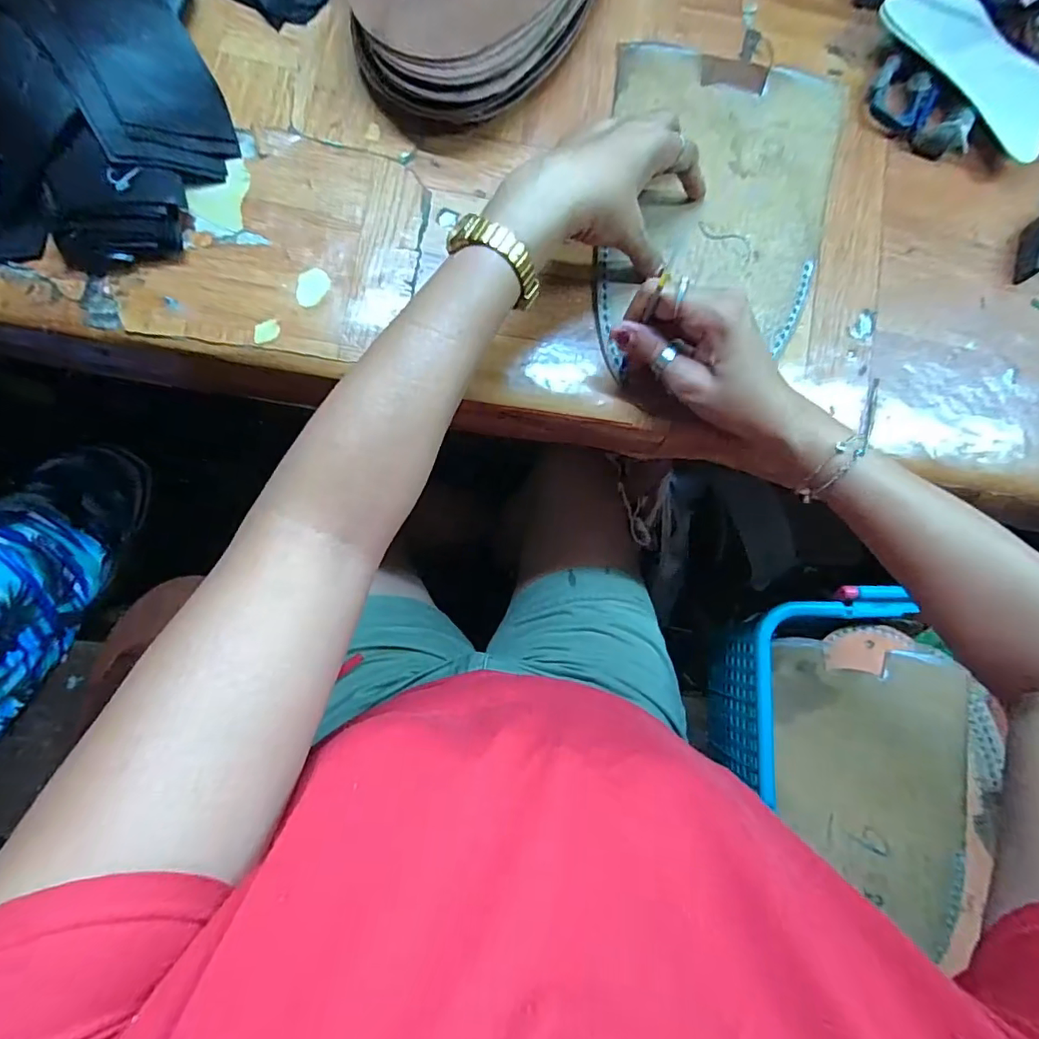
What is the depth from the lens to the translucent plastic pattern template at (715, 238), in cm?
40.9
